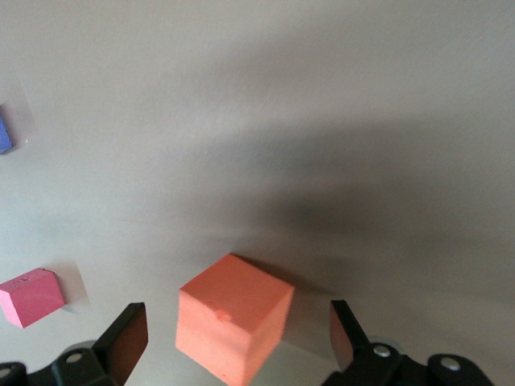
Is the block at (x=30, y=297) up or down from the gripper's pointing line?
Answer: Down.
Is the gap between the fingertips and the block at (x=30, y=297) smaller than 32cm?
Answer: Nope.
